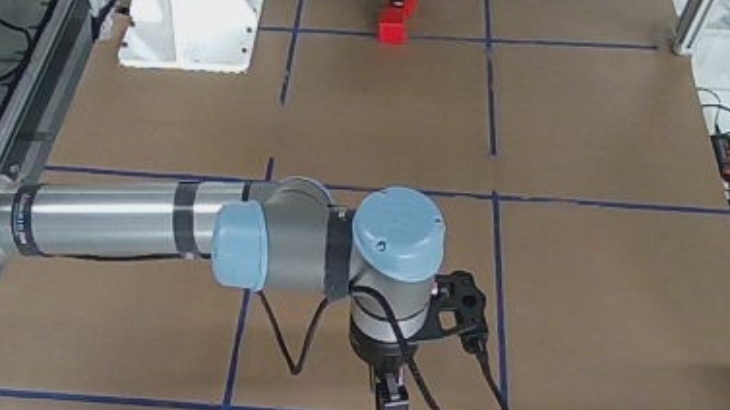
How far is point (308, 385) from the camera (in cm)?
104.2
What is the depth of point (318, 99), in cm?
137.0
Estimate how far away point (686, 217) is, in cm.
121.2
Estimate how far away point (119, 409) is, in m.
1.02
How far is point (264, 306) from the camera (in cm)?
112.0
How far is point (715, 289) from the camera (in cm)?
113.0
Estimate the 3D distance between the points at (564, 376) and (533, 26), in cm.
77.4
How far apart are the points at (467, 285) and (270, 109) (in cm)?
73.6
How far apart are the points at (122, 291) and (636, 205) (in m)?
0.87
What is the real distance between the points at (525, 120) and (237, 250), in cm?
88.0
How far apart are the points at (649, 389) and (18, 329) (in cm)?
94.8
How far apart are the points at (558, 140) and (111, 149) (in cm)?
81.7
